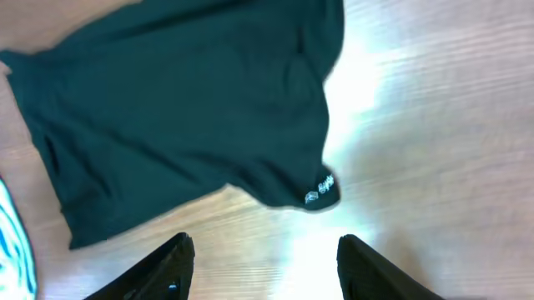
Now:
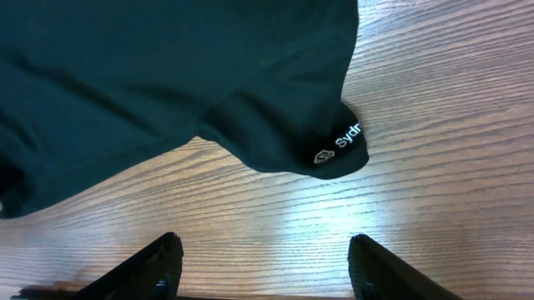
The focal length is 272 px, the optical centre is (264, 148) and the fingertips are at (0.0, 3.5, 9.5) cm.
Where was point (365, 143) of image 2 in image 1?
[338, 190]
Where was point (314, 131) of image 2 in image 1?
[305, 181]
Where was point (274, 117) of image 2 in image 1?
[280, 173]
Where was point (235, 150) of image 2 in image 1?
[254, 193]
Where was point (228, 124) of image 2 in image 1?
[250, 177]
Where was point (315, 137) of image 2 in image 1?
[306, 185]
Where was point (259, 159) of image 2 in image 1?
[270, 201]
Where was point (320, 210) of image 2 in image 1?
[311, 237]
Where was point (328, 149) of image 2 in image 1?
[314, 191]
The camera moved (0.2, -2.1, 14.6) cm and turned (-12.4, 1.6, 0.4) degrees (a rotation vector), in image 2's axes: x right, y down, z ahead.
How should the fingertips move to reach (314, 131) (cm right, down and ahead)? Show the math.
In image 1: (305, 181)
Lens distortion: small
Corrected for the turn = (305, 181) rotated by (12.4, -1.6, -0.4) degrees = (297, 122)
Shift in x = 297 − 314 = -17 px
Pixels from centre = 297 − 264 = 33 px
Depth = (focal length × move right − pixels from centre × move ahead) / shift = (272 × 0.2 − 33 × 14.6) / (-17) = (54.4 − 481.8) / (-17) = -427.4 / (-17) = 25.1 cm
Right of the camera = (x − centre x) × depth / focal length = (314 − 264) × 25.1 / 272 = 4.6 cm
Down from the camera = (y − centre y) × depth / focal length = (131 − 148) × 25.1 / 272 = -1.6 cm
From the fingertips = (right, down, depth) − fingertips = (4.6, -1.6, 25.1) − (0.0, 3.5, 9.5) = (4.6, -5.1, 15.6) cm
Between the fingers? no
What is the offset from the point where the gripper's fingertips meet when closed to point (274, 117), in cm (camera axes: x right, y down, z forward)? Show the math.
In image 1: (280, 173)
Lens distortion: small
Corrected for the turn = (280, 173) rotated by (12.4, -1.6, -0.4) degrees = (272, 114)
Shift in y = 114 − 117 = -3 px, too small to triangulate
Depth ≈ 25.5 cm
Right of the camera = (x − centre x) × depth / focal length = (274 − 264) × 25.5 / 272 = 0.9 cm
Down from the camera = (y − centre y) × depth / focal length = (117 − 148) × 25.5 / 272 = -2.9 cm
From the fingertips = (right, down, depth) − fingertips = (0.9, -2.9, 25.5) − (0.0, 3.5, 9.5) = (0.9, -6.4, 16.0) cm
Between the fingers? no
